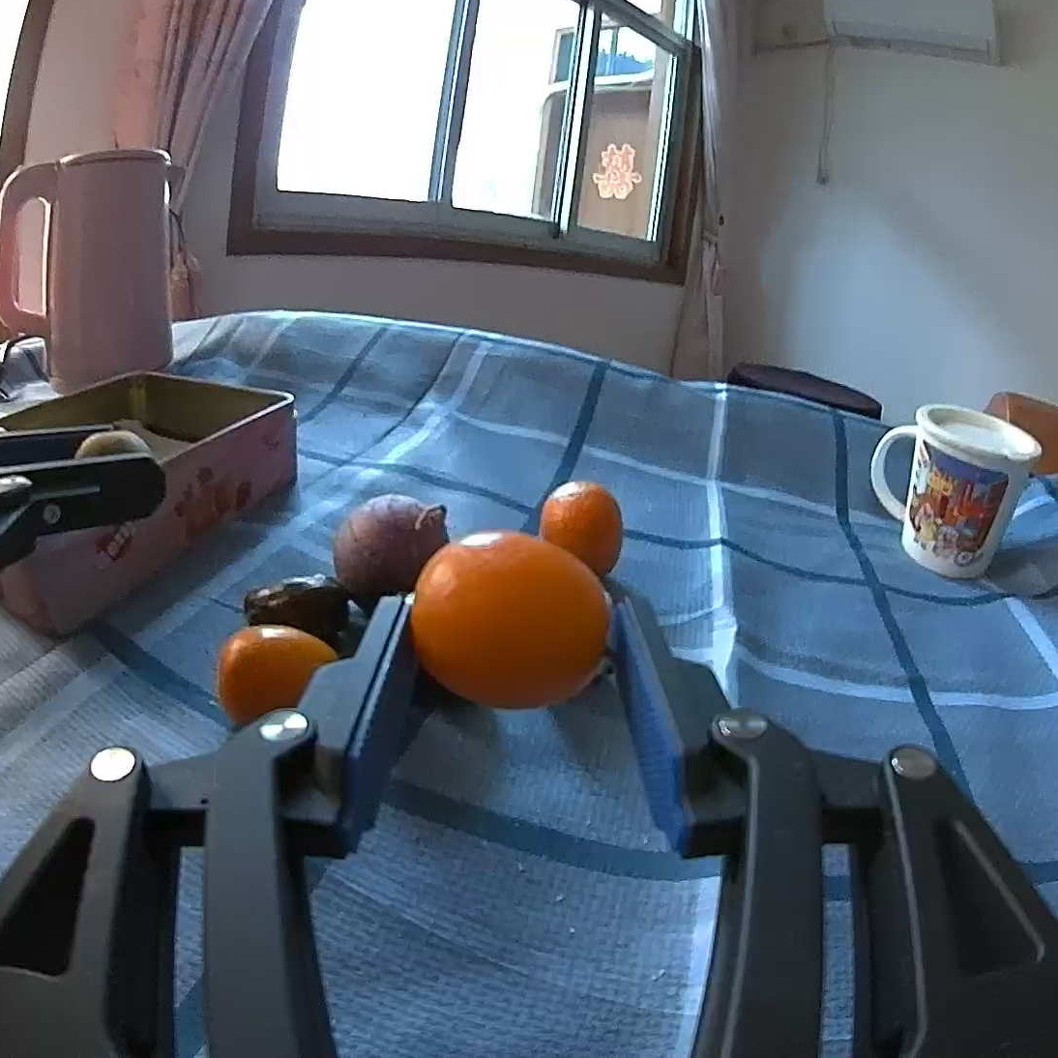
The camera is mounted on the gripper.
1. Pulled directly away from the camera, would the orange at [509, 619] lead the way ahead of the printed white mug?
a. no b. yes
a. no
2. Which side of the printed white mug is the inner side, facing the orange at [509, 619], in the image, left or right?
a. right b. left
b. left
3. If you swept your gaze across the photo from one side edge to the other, which edge, left or right, should you start from to reach the printed white mug as early as possible?
a. right b. left
a. right
4. A rangefinder aimed at the orange at [509, 619] accidentally measured the printed white mug instead. Is the resulting reading for the orange at [509, 619] too high or too low?
a. too low b. too high
b. too high
5. Of the pink kettle or the orange at [509, 619], which one would someone be wrong to call the one on the right in this photo?
a. the pink kettle b. the orange
a. the pink kettle
